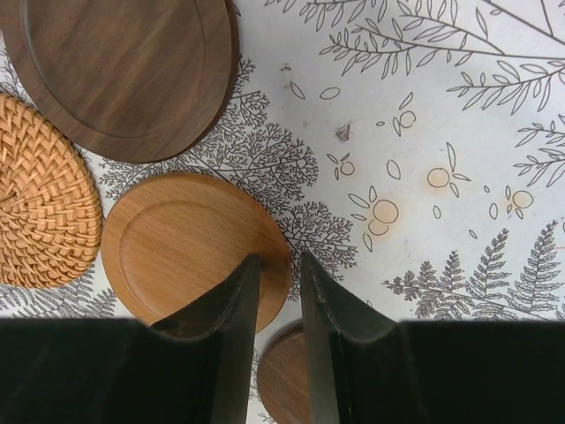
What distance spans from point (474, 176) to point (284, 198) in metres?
0.075

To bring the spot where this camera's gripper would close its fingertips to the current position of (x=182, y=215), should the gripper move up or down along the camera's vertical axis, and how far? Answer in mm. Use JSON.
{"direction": "up", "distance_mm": 19}

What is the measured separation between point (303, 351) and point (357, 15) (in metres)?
0.146

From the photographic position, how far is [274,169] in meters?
0.142

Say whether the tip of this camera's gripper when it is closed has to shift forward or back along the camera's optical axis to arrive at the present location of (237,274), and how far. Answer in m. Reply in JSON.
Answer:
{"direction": "back", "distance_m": 0.034}

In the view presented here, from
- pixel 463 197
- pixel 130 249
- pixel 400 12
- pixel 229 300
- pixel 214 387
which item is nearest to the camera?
pixel 214 387

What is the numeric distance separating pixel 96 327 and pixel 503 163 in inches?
5.64

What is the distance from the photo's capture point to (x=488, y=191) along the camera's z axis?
13.5 cm

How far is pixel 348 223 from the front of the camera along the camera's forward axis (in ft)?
0.484

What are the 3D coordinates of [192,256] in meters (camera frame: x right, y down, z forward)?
(-0.041, 0.018, 0.157)

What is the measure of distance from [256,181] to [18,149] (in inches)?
4.09

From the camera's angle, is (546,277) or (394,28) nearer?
(394,28)

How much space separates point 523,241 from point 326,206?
82 mm

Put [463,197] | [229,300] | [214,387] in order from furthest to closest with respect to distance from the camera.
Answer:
1. [463,197]
2. [229,300]
3. [214,387]

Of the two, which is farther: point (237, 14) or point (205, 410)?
point (237, 14)

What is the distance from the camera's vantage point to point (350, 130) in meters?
0.132

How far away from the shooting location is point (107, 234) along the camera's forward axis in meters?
0.158

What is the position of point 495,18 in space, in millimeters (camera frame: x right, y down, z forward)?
(70, -65, 112)

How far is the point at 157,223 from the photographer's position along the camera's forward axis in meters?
0.153

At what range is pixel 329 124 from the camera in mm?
133

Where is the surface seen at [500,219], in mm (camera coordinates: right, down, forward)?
(87, 1, 138)

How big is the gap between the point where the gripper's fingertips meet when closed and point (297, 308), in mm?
33

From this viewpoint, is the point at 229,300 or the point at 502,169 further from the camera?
the point at 502,169

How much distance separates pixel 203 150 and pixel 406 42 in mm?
86

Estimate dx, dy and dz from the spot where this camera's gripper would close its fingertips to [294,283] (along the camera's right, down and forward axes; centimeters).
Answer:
(0.7, 1.2, 1.3)

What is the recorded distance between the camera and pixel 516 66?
0.117m

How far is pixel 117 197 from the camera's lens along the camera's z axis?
157mm
